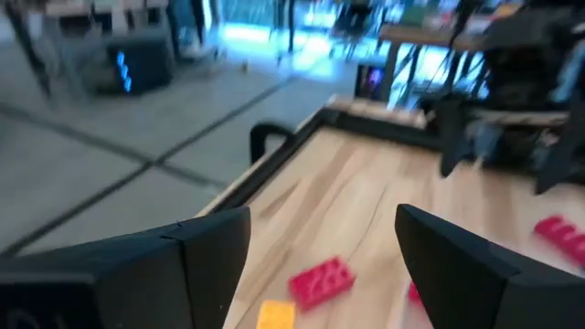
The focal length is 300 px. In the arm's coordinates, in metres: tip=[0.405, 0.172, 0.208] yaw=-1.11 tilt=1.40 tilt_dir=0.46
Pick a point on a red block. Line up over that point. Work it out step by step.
Red block: pixel (323, 281)
Where the gripper would land: below the picture
Error right in the picture ≈ 0.021 m
Error up in the picture ≈ 0.123 m
Picture right, in the arm's axes = (cos(yaw), sin(yaw)) = (cos(-1.11), sin(-1.11)) = (0.445, -0.896)
Picture up, in the arm's axes = (-sin(yaw), cos(yaw)) = (0.896, 0.445)
Move = error right × picture right + error up × picture up = 0.021 × (0.445, -0.896) + 0.123 × (0.896, 0.445) = (0.120, 0.036) m
New position = tip + move = (0.405, 0.172) + (0.120, 0.036) = (0.525, 0.208) m
Length of the move = √(0.120² + 0.036²) = 0.125 m
Lined up already (within 0.02 m)? 0.125 ≥ 0.02, so no
